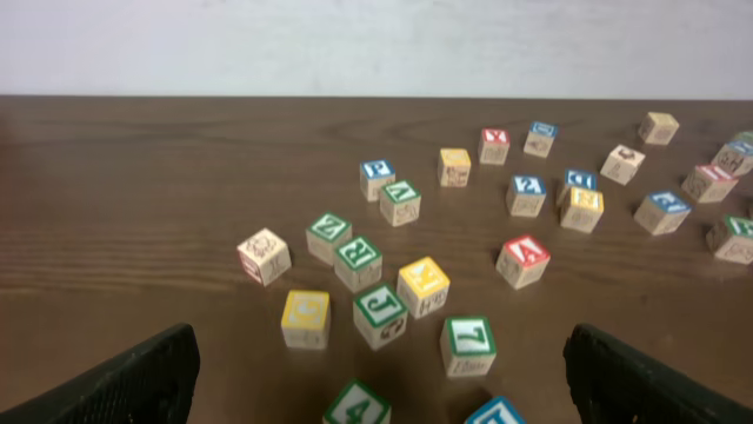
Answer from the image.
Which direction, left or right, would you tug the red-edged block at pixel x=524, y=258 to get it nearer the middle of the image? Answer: Left
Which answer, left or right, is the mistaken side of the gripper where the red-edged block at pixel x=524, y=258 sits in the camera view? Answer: Left
